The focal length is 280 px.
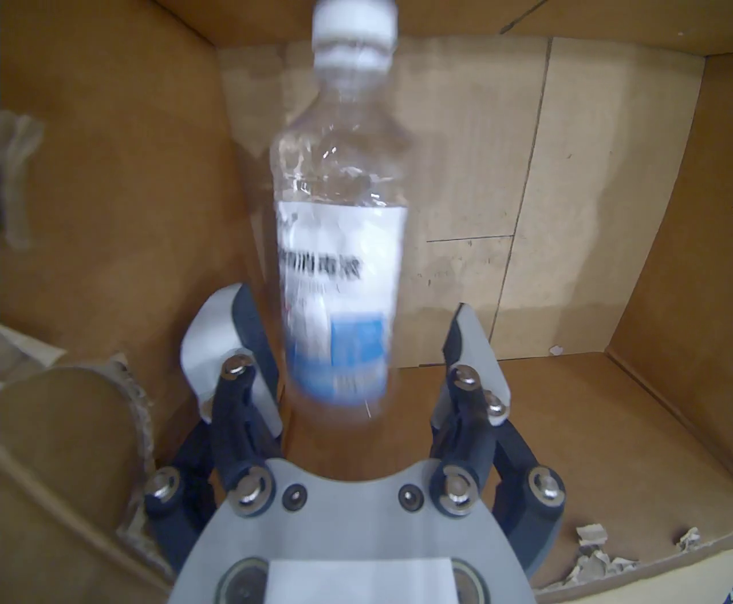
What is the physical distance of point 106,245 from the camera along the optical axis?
6.7 cm

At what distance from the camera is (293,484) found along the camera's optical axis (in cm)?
6.1

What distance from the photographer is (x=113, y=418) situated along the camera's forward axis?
6.8 centimetres

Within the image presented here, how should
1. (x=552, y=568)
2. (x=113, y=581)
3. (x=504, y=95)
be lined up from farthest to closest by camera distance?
(x=504, y=95), (x=552, y=568), (x=113, y=581)

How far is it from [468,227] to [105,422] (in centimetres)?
19.9

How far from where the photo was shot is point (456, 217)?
0.584 feet

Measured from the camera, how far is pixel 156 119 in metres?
0.09

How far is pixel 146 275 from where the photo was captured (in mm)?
82

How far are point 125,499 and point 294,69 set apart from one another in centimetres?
18.9

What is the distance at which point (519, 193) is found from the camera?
0.17 meters

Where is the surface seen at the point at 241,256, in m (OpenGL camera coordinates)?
(-0.067, 0.028, -0.156)

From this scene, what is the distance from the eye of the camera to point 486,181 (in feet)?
0.55

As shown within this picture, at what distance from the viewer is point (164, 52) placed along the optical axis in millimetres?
88

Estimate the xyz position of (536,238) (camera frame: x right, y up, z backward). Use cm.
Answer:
(12.5, 4.6, -18.7)

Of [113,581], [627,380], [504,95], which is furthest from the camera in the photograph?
[627,380]

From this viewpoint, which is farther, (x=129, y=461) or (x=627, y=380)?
(x=627, y=380)

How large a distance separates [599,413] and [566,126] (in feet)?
0.63

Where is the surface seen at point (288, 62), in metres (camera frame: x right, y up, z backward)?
(-0.035, 0.124, -0.133)

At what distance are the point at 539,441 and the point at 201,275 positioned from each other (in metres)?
0.22

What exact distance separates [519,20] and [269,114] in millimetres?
129

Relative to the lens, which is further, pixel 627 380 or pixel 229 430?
pixel 627 380

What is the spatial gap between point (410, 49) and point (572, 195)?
0.14m

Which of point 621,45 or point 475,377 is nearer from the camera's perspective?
point 475,377
